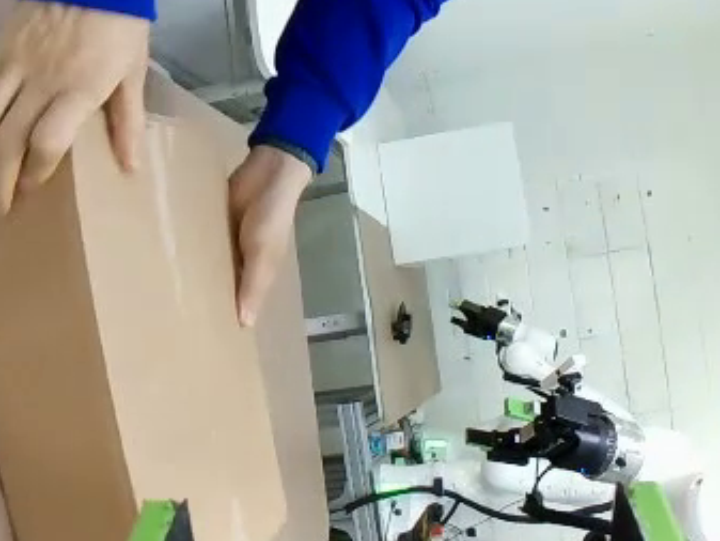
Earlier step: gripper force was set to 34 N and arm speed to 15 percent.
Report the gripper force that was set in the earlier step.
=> The gripper force was set to 34 N.
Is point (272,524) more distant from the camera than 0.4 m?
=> yes
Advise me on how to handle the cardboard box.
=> Support it from opposite sides with a gentle, even grip so the cardboard doesn't crush, and wait until the person's hands are clear.
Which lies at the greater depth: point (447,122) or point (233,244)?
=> point (447,122)
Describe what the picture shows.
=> A person in a blue top has both hands on a large brown cardboard box, while white robot arms with black grippers stand near a table in a bright, white-walled room.
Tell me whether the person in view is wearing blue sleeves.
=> Yes, both of the person's sleeves are blue.
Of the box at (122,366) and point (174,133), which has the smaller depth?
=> the box at (122,366)
